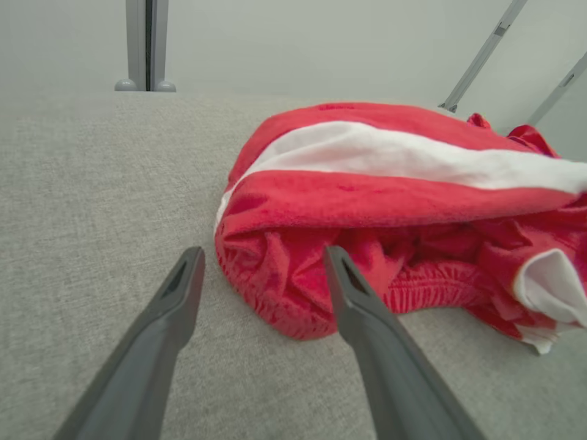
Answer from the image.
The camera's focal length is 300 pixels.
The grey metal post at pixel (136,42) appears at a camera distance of 0.511 metres.
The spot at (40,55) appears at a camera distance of 0.441 metres.
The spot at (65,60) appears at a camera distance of 0.465 metres.
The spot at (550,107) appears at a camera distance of 1.005 metres.
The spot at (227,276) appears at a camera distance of 0.134 metres.
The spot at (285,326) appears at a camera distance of 0.123 metres.
